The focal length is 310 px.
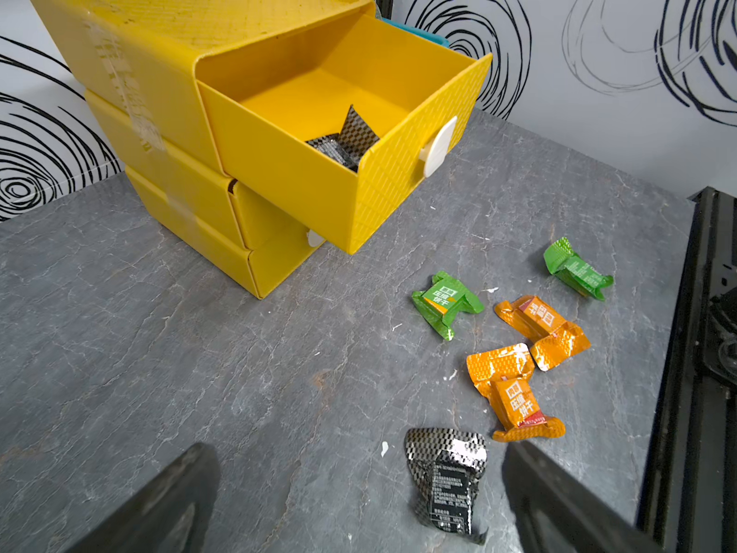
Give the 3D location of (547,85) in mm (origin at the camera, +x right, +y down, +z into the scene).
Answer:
(359, -358, 636)

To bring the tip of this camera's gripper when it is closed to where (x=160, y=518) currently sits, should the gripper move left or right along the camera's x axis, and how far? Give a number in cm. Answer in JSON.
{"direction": "left", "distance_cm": 4.3}

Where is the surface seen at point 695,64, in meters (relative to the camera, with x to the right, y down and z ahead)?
(0.515, -0.313, 0.508)

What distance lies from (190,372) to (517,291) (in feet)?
1.239

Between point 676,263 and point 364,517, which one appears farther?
point 676,263

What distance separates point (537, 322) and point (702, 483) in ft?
0.587

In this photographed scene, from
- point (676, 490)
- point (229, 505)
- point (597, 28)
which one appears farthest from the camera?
point (597, 28)

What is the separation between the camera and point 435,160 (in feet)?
0.747

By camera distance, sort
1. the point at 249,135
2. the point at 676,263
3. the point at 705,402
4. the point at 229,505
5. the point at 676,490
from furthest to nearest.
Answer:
1. the point at 676,263
2. the point at 705,402
3. the point at 676,490
4. the point at 229,505
5. the point at 249,135

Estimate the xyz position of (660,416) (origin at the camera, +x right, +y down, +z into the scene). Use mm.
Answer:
(298, 134, 325)

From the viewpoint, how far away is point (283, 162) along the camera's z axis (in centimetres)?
17.7

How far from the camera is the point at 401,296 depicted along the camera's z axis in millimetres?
370

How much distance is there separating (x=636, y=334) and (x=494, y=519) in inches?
10.72

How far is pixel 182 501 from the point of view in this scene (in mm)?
74

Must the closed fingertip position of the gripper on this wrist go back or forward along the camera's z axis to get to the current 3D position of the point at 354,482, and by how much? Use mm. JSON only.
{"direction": "forward", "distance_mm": 161}

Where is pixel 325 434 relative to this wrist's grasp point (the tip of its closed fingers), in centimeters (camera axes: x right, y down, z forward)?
(-3.6, 8.1, 17.9)

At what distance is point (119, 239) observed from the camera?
14.79 inches

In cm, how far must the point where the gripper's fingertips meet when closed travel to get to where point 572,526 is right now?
5.4

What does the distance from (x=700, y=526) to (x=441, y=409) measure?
0.221 meters

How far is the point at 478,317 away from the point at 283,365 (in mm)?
224

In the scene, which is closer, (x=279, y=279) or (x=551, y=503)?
(x=551, y=503)

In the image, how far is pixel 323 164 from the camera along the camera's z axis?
16.1 centimetres

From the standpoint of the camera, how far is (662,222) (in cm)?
50.5

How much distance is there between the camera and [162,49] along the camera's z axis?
0.590ft

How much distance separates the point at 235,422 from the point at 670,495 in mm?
386

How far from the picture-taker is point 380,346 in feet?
1.079
